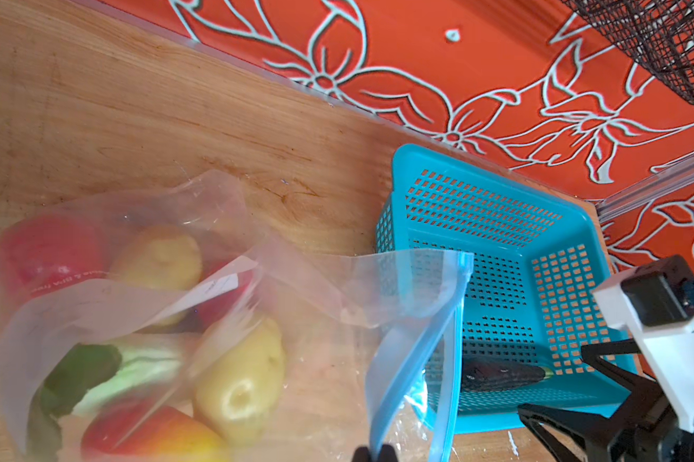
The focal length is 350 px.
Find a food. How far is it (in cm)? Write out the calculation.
Location: (241, 385)
Edges: (220, 356), (277, 401)
Span in the image = √((277 - 220)² + (401 - 356)²) = 73 px
Actual span ≈ 4.9 cm
Distance = focal length × actual span / span in the image = 350 × 4.9 / 73 = 23.5 cm
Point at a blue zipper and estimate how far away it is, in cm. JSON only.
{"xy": [410, 373], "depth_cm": 10.5}
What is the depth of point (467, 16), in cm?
42.1
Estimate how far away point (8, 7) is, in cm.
31.9
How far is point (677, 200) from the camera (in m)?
0.72
